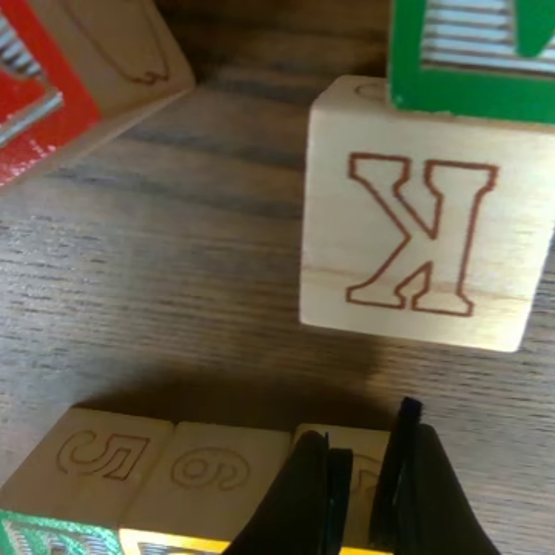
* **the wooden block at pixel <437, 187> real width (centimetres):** 3.1
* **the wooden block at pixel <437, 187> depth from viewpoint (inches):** 2.4
